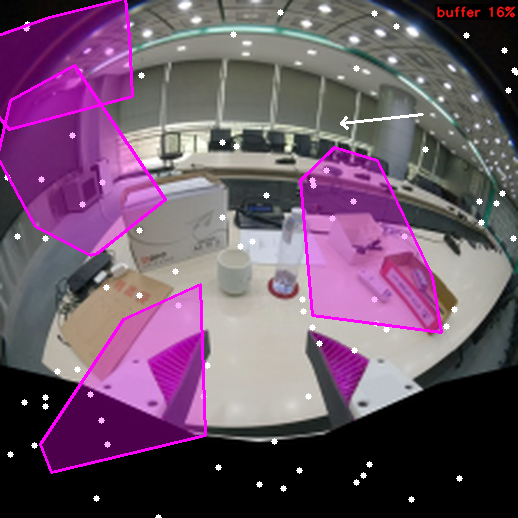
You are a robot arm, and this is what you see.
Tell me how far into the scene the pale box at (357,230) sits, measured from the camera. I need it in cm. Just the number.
73.5

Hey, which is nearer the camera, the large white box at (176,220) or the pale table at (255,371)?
pale table

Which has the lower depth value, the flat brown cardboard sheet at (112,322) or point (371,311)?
flat brown cardboard sheet at (112,322)

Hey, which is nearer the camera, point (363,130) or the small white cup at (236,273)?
small white cup at (236,273)

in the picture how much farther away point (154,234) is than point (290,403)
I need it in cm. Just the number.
19.3

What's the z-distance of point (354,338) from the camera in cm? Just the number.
44.8

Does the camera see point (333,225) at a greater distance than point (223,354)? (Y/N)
Y

